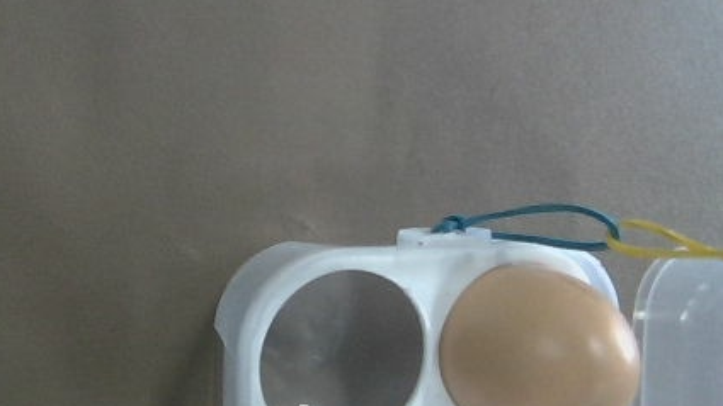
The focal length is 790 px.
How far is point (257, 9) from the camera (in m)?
0.205
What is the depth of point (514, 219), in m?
0.236
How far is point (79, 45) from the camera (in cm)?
18.9
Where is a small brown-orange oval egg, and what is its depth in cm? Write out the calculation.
Location: (545, 327)
Opposite edges: (441, 354), (637, 354)
Size in pixels = 637 − 441 = 196 px
Real size ≈ 4.4 cm
Depth = focal length × real size / size in pixels = 790 × 4.4 / 196 = 17.7 cm
